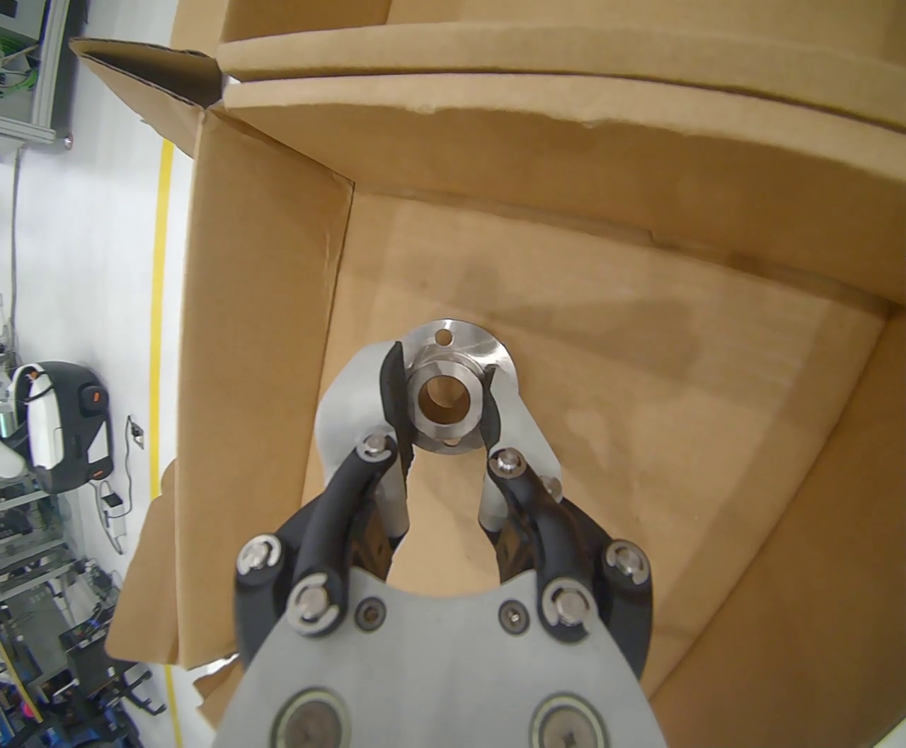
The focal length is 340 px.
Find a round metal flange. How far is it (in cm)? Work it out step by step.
Location: (454, 349)
Opposite edges: (455, 319), (468, 450)
Size in pixels = √((468 - 455)² + (450 - 319)²) = 132 px
True size ≈ 5.1 cm
Distance = focal length · true size / size in pixels = 340 · 5.1 / 132 = 13.1 cm
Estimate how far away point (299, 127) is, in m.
0.10
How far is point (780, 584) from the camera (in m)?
0.09
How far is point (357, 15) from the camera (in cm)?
12.8
